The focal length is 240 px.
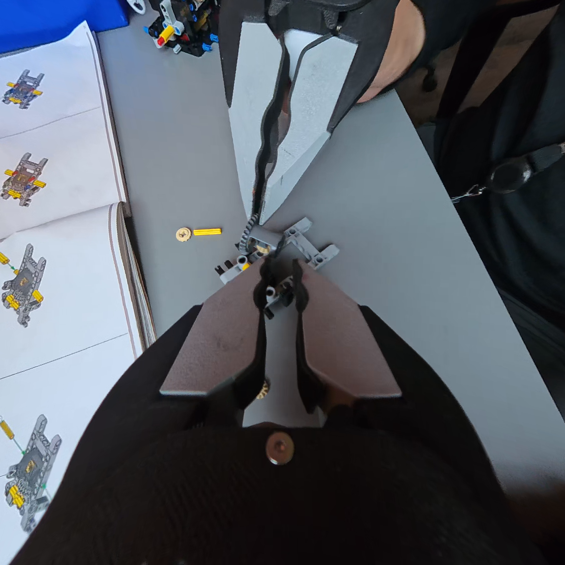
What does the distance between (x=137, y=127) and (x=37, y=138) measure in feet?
0.333

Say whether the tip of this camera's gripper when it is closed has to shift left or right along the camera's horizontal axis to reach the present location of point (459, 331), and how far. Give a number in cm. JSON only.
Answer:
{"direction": "right", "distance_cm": 12.7}

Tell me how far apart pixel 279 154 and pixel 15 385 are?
24.6 cm

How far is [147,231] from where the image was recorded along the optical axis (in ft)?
0.684

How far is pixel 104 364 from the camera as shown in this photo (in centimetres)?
17.2

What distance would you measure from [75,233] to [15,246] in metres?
0.054

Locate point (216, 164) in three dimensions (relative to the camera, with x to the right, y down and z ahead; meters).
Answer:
(-0.062, -0.112, 0.225)

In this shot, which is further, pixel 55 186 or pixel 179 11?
pixel 179 11

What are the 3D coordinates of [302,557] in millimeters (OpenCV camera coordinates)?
(3, 43, 37)

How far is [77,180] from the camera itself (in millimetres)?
224

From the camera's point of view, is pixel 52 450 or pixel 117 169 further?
pixel 117 169

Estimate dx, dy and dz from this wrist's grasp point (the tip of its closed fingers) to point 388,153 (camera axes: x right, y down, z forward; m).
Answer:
(0.098, -0.104, 0.066)

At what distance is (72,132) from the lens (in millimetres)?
241

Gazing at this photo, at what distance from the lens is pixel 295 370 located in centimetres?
16.9

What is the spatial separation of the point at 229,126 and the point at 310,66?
139 mm

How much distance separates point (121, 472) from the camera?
0.046m

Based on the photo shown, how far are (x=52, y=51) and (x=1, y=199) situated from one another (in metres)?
0.203

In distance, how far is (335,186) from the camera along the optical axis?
0.693ft

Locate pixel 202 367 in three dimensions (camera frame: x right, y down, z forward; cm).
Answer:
(-2.4, 2.5, 7.1)

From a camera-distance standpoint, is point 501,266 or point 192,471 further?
point 501,266

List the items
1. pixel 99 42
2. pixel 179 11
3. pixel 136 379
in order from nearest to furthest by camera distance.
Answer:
pixel 136 379, pixel 179 11, pixel 99 42

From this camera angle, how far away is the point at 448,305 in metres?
0.176

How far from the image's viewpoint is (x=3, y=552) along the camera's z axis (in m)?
0.146

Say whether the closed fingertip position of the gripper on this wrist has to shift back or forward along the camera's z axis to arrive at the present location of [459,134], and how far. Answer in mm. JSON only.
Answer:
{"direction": "forward", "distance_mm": 143}

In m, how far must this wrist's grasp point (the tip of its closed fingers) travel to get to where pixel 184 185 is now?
0.136

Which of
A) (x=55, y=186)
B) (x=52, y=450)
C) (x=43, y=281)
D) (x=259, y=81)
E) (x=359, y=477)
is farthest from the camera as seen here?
(x=55, y=186)

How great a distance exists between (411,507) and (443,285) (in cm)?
17.4
